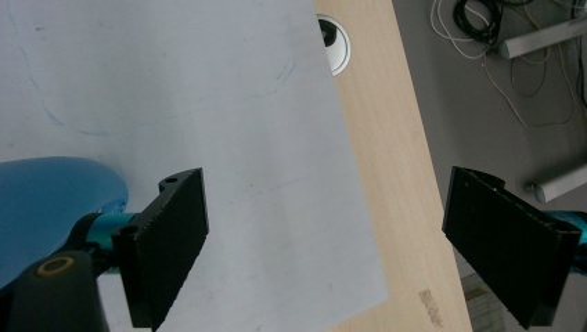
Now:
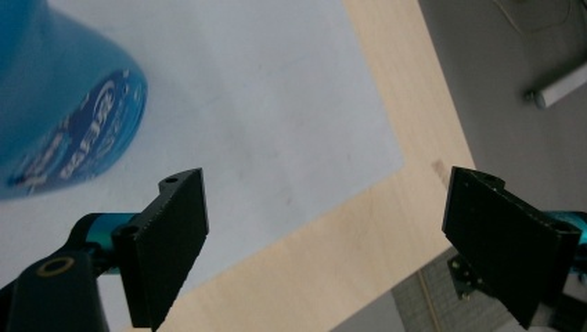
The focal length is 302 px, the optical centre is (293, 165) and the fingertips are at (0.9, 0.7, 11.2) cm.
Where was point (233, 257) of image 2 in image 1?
out of view
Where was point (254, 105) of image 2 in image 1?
[238, 224]
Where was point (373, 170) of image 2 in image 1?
[354, 302]
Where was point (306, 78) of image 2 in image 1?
[298, 200]
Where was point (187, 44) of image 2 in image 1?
[180, 157]
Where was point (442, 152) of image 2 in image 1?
[431, 281]
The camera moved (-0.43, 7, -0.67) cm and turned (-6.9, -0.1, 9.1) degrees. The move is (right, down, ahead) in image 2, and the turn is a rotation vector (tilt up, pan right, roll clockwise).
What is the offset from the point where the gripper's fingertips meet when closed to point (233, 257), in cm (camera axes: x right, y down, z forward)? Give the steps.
Match in image 1: out of view, so can't triangulate
Depth by eye ~ 24.3 cm
Right of the camera = (x - centre x) * depth / focal length = (233 - 293) * 24.3 / 302 = -4.8 cm
Down from the camera = (y - centre y) * depth / focal length = (257 - 165) * 24.3 / 302 = 7.4 cm
Offset = (right, down, depth) - fingertips = (-4.8, 7.4, 24.3) - (0.9, 0.7, 11.2) = (-5.7, 6.7, 13.1) cm
If I closed now, would that point be between the fingertips? no
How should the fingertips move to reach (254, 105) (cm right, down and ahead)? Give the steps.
Match in image 1: (238, 224)
Lens distortion: small
Corrected for the turn = (238, 224) rotated by (6.9, 0.1, -9.1) degrees = (246, 195)
Shift in y = 195 - 105 = 90 px
Pixels from centre = 195 - 165 = 30 px
Depth = (focal length * move down - pixels from centre * move ahead) / shift = (302 * 7 - 30 * (-0.67)) / 90 = (2114 - (-20.1)) / 90 = 2134.1 / 90 = 23.7 cm
Right of the camera = (x - centre x) * depth / focal length = (254 - 293) * 23.7 / 302 = -3.1 cm
Down from the camera = (y - centre y) * depth / focal length = (105 - 165) * 23.7 / 302 = -4.7 cm
Offset = (right, down, depth) - fingertips = (-3.1, -4.7, 23.7) - (0.9, 0.7, 11.2) = (-4.0, -5.4, 12.5) cm
If I closed now, would that point be between the fingertips? no
